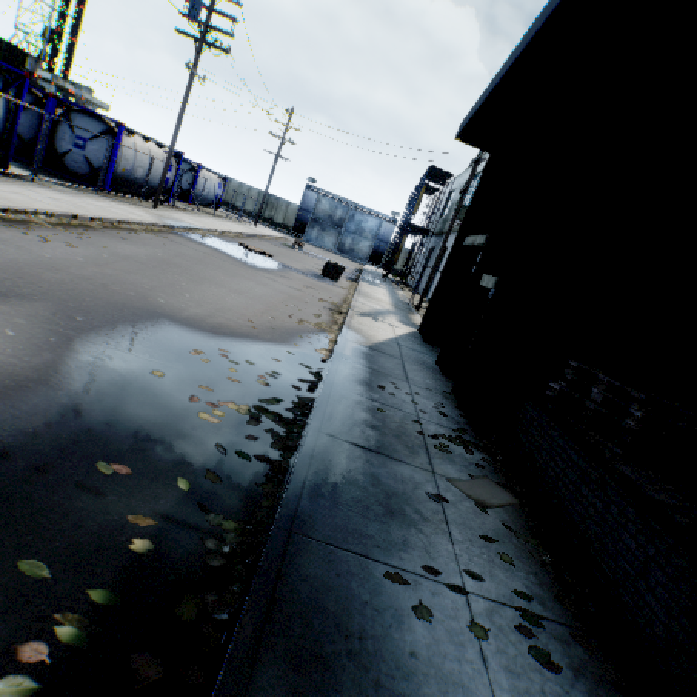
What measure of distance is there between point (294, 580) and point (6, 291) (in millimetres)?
5878

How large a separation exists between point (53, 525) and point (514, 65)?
29.8 feet

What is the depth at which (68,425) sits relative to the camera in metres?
4.18

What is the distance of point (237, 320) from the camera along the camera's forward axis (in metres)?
9.66

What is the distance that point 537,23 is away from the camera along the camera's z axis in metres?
6.82

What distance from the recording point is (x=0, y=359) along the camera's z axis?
4.86 meters

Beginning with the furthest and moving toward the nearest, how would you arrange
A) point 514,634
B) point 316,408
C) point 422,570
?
point 316,408, point 422,570, point 514,634

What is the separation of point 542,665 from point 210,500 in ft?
8.46

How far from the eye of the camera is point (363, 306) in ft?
57.0

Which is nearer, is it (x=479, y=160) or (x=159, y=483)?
(x=159, y=483)

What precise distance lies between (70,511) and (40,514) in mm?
159

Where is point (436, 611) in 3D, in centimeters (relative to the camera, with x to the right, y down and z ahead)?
(58, 173, 320)

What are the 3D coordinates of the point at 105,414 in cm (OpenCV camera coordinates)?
(-217, 59, 456)

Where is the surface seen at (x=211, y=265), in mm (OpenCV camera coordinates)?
(-4057, -2486, 14997)

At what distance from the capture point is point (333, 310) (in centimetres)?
1544

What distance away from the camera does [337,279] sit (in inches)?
979

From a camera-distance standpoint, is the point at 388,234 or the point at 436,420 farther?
the point at 388,234

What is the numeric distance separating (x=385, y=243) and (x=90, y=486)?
191ft

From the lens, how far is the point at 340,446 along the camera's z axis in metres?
5.19

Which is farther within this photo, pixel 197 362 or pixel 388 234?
pixel 388 234

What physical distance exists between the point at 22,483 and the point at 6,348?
7.72 ft

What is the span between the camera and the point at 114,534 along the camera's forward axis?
319 cm

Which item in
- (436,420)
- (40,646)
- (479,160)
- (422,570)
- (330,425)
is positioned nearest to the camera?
(40,646)
